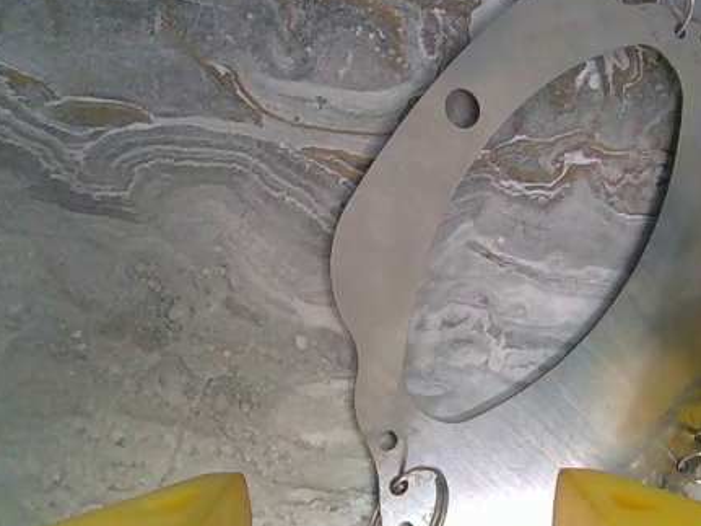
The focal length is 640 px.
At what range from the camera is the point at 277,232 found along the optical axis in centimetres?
13.0

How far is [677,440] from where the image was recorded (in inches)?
6.38

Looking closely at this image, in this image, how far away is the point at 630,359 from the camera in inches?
6.30

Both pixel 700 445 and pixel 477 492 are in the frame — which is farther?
pixel 700 445

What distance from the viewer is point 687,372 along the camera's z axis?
0.545 feet

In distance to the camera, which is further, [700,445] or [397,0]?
[700,445]

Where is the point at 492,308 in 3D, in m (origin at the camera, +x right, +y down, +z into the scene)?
(0.033, 0.011, 0.146)

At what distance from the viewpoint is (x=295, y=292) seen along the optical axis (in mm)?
130

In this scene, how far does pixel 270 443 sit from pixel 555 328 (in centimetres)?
7.3

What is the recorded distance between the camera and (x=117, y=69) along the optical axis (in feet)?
0.399

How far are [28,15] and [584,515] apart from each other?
12.2cm

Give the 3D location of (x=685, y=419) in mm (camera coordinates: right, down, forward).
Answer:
(89, 42, 164)

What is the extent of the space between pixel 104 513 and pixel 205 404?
0.044 meters

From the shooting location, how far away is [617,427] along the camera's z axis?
0.514 ft

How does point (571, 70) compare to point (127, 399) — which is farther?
point (571, 70)

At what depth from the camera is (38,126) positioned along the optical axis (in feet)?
0.381

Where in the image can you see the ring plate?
[626, 380]

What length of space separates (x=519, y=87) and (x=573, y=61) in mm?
19
